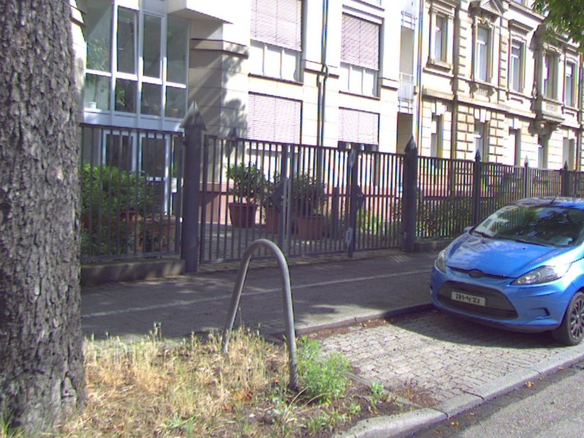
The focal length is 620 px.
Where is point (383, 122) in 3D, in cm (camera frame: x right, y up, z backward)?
(315, 320, -2122)

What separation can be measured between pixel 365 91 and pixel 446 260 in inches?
570

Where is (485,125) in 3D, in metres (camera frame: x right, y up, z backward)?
(8.19, 3.84, -26.13)

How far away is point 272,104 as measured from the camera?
17700 millimetres

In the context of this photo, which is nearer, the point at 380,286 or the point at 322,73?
the point at 380,286

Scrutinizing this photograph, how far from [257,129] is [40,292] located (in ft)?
35.7

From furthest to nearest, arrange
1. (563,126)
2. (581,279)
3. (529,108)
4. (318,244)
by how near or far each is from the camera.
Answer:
(563,126), (529,108), (318,244), (581,279)

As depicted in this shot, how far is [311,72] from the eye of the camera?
61.3 feet

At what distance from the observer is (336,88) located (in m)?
19.5

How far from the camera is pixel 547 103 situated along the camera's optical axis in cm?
2914

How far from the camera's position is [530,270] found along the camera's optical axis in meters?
6.41

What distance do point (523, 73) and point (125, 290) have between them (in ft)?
83.5

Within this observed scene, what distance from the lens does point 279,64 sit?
18033 mm

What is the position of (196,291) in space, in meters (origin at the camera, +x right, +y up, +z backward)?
(-1.15, -0.84, -7.53)

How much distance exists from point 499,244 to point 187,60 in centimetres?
1154

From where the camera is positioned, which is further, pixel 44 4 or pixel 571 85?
pixel 571 85

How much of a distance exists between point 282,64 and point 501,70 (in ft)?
41.3

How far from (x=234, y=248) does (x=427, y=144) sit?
13.6 metres

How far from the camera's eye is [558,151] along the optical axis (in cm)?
3107

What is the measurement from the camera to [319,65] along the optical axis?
18766mm

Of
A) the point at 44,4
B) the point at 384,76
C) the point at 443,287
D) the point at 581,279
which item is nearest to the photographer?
the point at 44,4

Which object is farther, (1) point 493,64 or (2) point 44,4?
(1) point 493,64

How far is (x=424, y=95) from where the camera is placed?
75.1 ft
